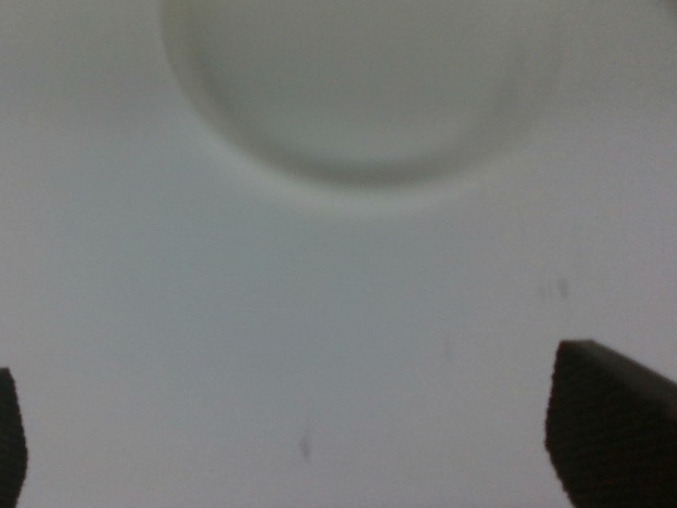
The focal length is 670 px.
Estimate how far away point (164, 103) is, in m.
0.30
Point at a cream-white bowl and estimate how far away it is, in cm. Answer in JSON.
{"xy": [357, 69], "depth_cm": 30.2}
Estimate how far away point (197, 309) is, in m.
0.28
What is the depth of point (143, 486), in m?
0.27
